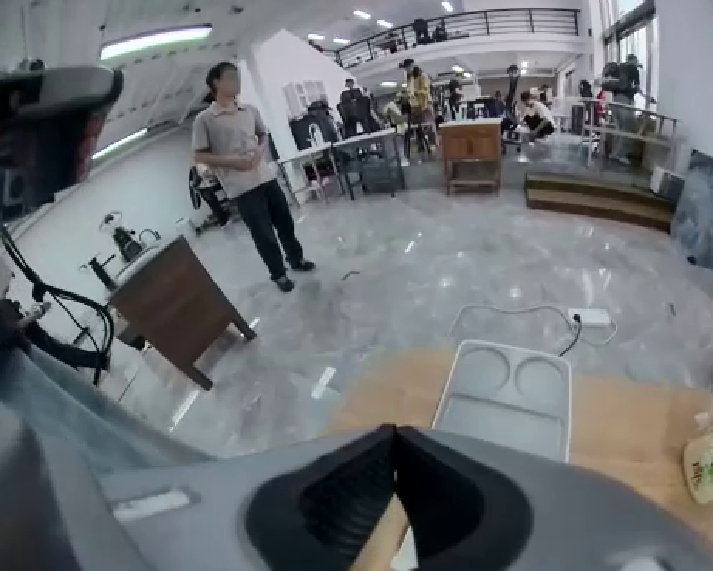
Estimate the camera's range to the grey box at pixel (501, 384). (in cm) 30.9 cm
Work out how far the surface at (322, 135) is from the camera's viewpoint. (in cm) 343.0 cm
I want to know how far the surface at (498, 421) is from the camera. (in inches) 10.6 in
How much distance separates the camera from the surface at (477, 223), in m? 1.859 m
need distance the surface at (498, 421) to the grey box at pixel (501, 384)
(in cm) 6.4 cm
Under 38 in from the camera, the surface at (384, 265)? no
